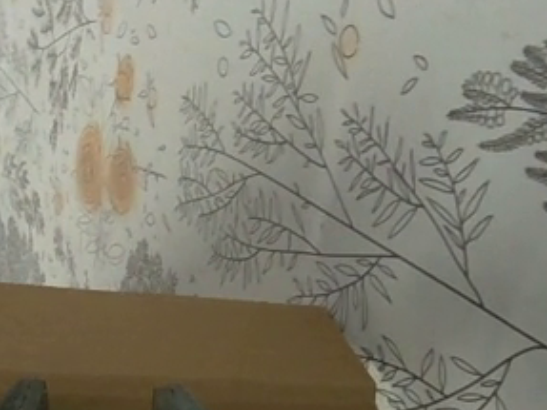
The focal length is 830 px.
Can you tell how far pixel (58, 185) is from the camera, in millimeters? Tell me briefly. Pixel (58, 185) sits 411 mm from the camera.
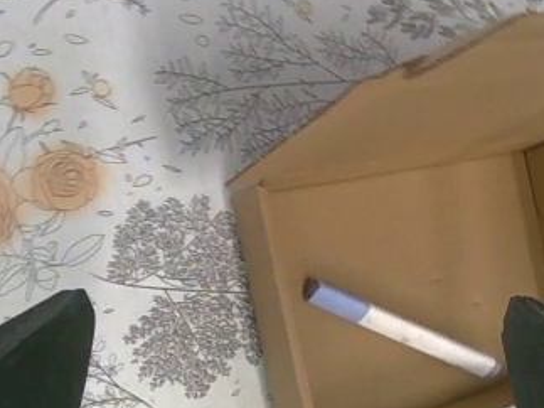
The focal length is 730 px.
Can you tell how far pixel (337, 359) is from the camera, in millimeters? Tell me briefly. Pixel (337, 359) sits 359 mm from the camera.
